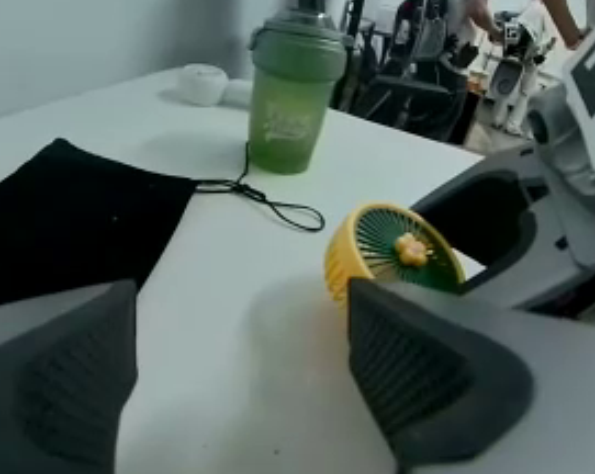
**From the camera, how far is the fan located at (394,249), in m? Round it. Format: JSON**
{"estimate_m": 0.19}

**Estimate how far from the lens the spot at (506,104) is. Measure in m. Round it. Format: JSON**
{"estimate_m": 3.16}

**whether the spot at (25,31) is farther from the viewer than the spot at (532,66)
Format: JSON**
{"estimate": false}

